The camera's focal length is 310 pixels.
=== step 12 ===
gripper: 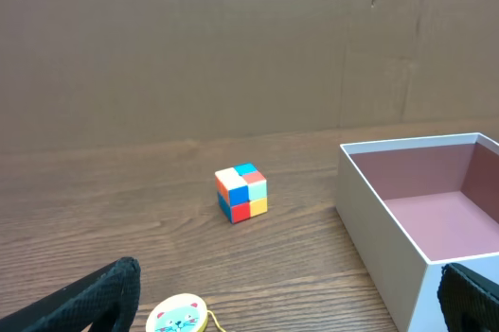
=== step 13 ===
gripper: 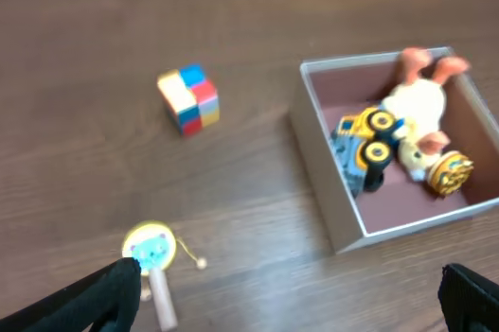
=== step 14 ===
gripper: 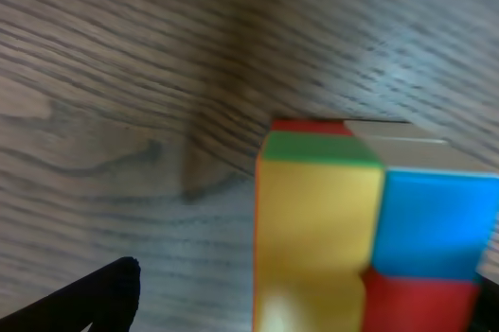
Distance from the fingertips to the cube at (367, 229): 4.2 cm.
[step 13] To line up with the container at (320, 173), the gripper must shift right.
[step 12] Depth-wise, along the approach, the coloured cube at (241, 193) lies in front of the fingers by 24.2 cm.
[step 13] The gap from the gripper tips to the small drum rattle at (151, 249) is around 25.1 cm.
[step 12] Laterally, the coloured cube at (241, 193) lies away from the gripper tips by 5.8 cm left.
